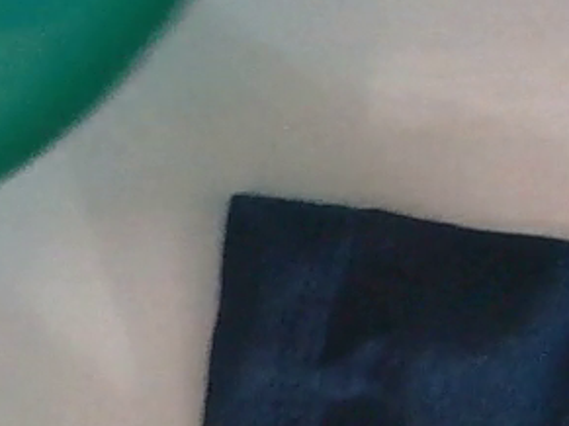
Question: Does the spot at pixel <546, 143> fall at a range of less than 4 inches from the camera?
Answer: No

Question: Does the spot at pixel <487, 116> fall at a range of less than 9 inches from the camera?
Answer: Yes

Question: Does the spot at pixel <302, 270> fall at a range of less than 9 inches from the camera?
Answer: Yes

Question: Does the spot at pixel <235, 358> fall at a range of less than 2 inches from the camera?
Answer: No

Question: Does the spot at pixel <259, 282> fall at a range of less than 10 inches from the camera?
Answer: Yes

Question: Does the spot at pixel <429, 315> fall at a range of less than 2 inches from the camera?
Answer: No

